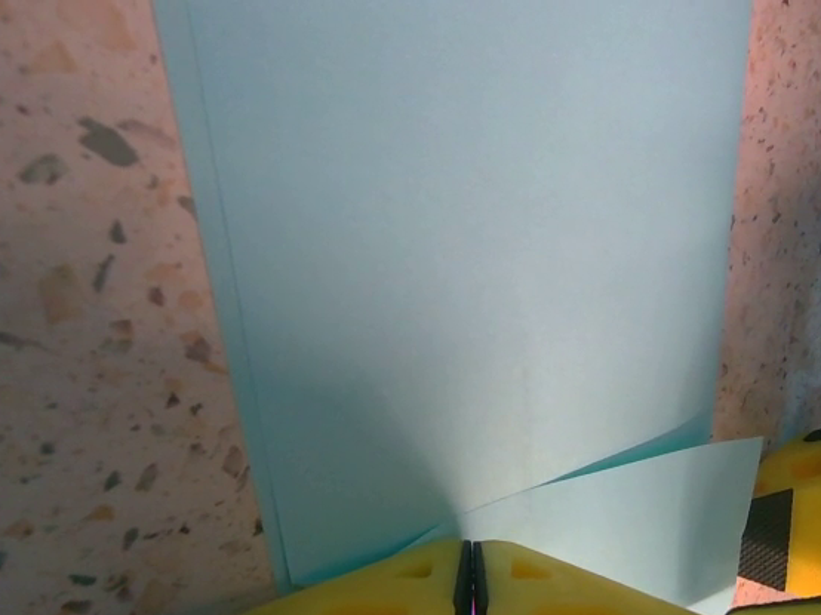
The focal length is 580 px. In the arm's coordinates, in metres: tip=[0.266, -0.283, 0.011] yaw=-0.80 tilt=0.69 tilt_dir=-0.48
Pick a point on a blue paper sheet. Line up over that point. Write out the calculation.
Blue paper sheet: pixel (479, 252)
Spot straight below the gripper: (464, 560)
Gap right in the image ≈ 0.002 m
Gap up in the image ≈ 0.050 m
Image right, in the arm's axes = (cos(yaw), sin(yaw)) = (cos(-0.80), sin(-0.80)) = (0.697, -0.717)
Image up, in the arm's axes = (-sin(yaw), cos(yaw)) = (0.717, 0.697)
Move = gap right × image right + gap up × image up = 0.002 × (0.697, -0.717) + 0.050 × (0.717, 0.697) = (0.037, 0.033) m
New position = tip + move = (0.266, -0.283) + (0.037, 0.033) = (0.303, -0.250) m
Length of the move = √(0.037² + 0.033²) = 0.050 m
Lined up already (within 0.02 m)? 0.050 ≥ 0.02, so no
